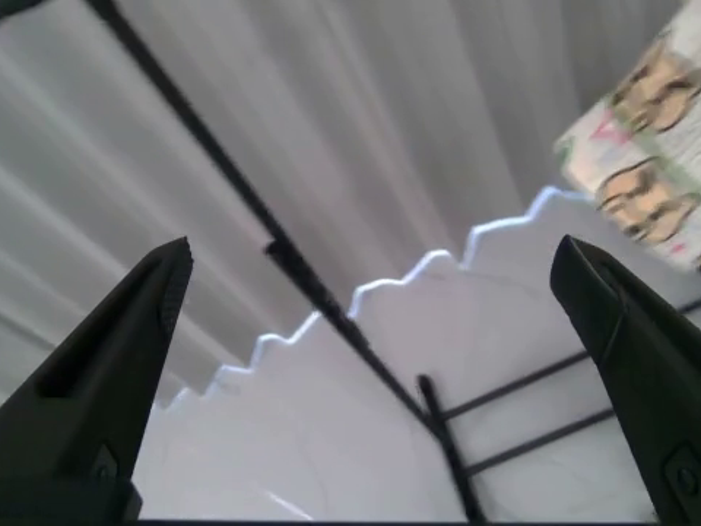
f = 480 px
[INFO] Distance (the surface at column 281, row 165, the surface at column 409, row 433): 77 cm
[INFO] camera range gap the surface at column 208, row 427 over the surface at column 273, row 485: 24 cm
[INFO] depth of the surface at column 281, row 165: 124 cm
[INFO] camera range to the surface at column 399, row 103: 119 cm
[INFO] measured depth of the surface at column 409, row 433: 122 cm
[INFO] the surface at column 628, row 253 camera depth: 125 cm
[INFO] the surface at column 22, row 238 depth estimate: 115 cm
